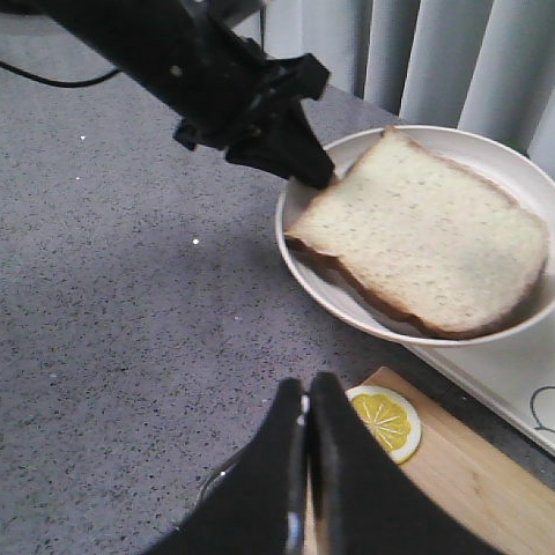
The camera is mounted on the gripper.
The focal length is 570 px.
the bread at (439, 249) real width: 14.8 centimeters
